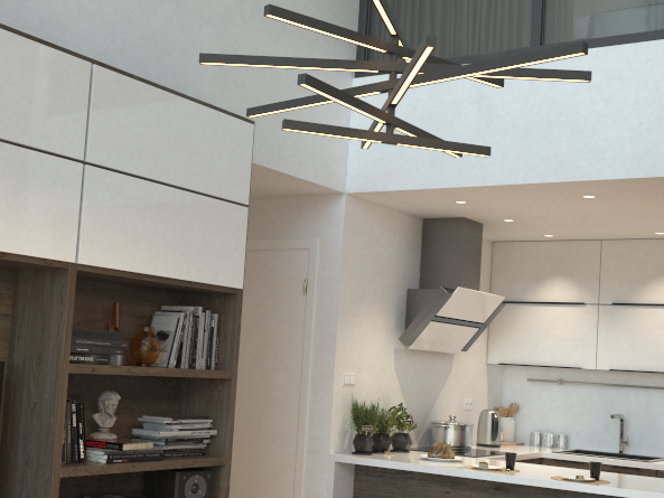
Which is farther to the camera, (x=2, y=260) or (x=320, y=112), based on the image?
(x=320, y=112)

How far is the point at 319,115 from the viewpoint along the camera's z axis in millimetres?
5750

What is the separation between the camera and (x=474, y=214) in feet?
21.1

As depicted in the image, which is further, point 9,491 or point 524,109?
point 524,109

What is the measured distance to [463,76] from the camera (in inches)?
102

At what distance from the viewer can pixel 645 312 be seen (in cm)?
693

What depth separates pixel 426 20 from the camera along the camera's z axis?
586 centimetres

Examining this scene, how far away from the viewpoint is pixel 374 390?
620 centimetres

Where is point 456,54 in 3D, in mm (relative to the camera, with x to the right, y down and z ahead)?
(711, -1110, 5713)

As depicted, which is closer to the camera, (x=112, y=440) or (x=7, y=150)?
(x=7, y=150)

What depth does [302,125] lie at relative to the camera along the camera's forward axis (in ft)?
8.78

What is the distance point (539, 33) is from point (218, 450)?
9.19 feet

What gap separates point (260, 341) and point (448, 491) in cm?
149

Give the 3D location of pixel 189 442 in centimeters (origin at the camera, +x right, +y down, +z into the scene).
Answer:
(-64, 87, 443)

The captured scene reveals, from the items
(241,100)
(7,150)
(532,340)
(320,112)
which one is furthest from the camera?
(532,340)

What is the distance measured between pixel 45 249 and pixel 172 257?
67 cm

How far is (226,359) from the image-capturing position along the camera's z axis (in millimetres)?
4594

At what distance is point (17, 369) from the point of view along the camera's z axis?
12.7 ft

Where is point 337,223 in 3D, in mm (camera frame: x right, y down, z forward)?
(34, -153, 5967)

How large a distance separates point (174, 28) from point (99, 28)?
478 mm

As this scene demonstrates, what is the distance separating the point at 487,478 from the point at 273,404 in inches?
58.3

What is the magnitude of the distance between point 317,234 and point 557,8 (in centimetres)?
189

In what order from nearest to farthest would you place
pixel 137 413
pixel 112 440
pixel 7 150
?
1. pixel 7 150
2. pixel 112 440
3. pixel 137 413
